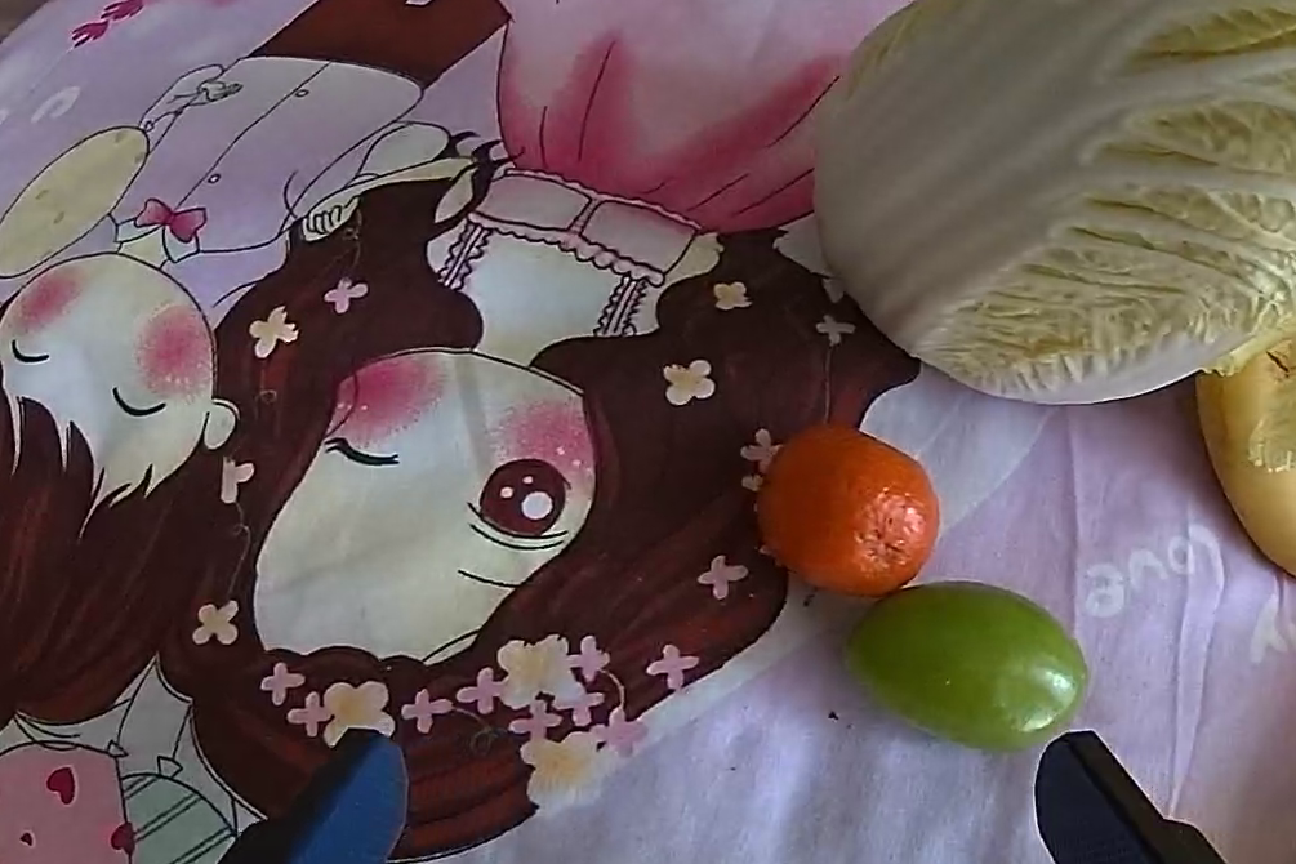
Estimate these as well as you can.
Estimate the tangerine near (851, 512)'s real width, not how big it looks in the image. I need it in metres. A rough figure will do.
0.04 metres

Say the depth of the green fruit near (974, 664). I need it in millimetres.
155 millimetres

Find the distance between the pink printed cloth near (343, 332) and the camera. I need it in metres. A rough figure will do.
0.19 metres

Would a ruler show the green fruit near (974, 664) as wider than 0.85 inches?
yes

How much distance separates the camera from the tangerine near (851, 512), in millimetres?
161 millimetres

